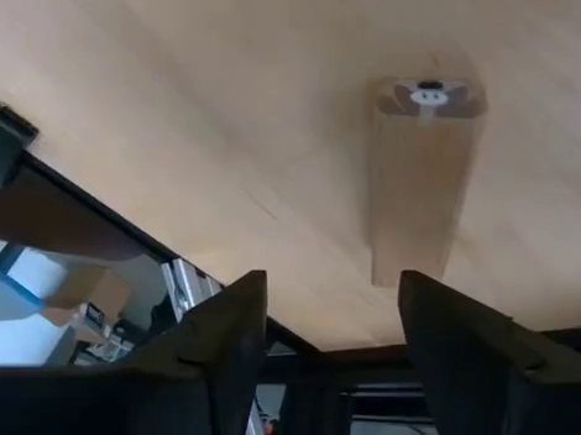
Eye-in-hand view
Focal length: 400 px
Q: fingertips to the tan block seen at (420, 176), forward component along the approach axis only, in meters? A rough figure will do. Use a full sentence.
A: The axial distance from the jaws to the tan block seen at (420, 176) is 0.01 metres.
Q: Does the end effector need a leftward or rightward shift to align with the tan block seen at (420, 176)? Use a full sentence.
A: To center on the tan block seen at (420, 176), the arm must translate right.
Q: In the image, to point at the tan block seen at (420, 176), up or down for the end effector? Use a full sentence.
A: To face the tan block seen at (420, 176) head-on, the arm should shift in its camera frame up.
